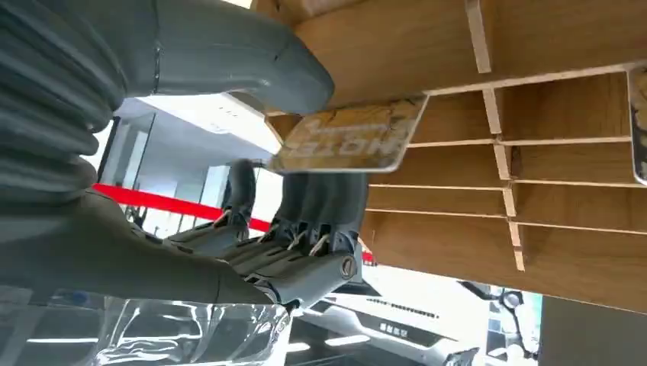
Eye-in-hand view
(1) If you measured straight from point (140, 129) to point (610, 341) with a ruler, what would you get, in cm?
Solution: Roughly 347.7 centimetres in a straight line.
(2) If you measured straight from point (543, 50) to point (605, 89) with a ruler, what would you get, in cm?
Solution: Roughly 3.4 centimetres in a straight line.
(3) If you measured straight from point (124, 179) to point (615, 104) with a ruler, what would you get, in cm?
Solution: Roughly 355.4 centimetres in a straight line.
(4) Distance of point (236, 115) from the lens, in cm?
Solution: Its depth is about 30.3 centimetres.
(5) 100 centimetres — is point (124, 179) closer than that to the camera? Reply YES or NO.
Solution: NO
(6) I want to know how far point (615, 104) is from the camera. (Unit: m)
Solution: Approximately 0.105 metres.
